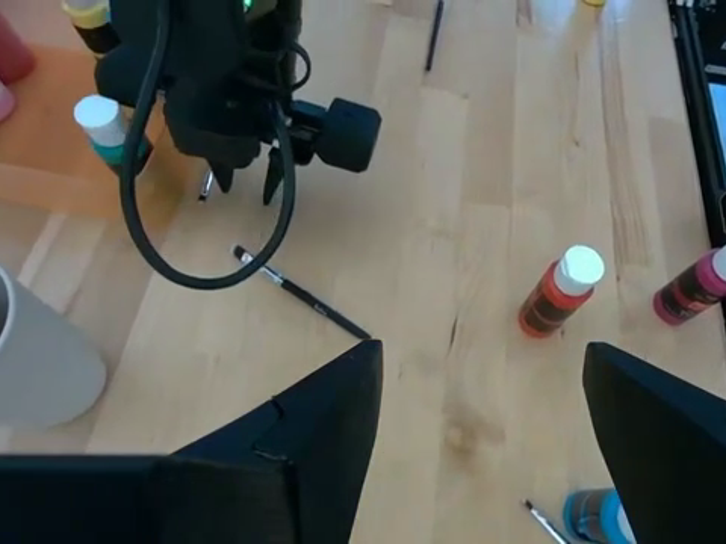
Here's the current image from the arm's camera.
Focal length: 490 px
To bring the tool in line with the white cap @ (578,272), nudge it right.
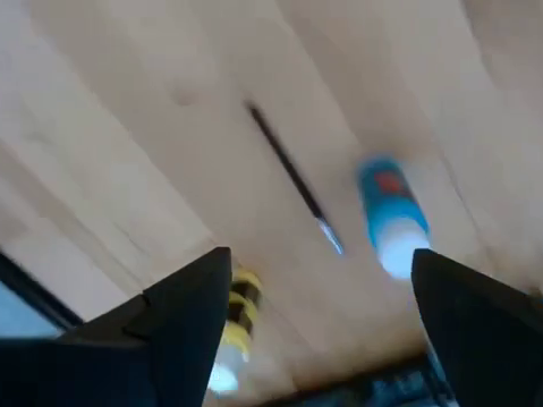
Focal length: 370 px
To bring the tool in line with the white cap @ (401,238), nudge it right.
